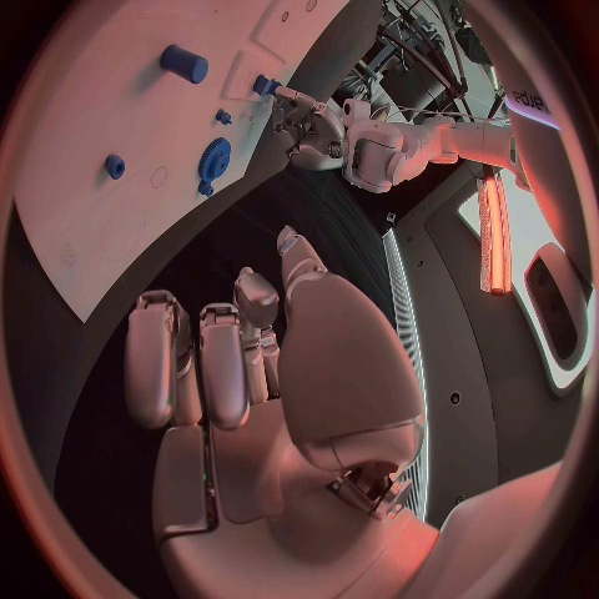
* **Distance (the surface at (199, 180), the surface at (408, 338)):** 184 cm.
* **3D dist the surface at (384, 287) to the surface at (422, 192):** 184 cm.
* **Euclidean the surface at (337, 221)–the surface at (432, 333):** 128 cm.
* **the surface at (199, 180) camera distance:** 22 cm.
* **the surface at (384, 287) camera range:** 186 cm.
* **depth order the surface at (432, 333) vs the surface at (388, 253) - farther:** The surface at (388, 253).
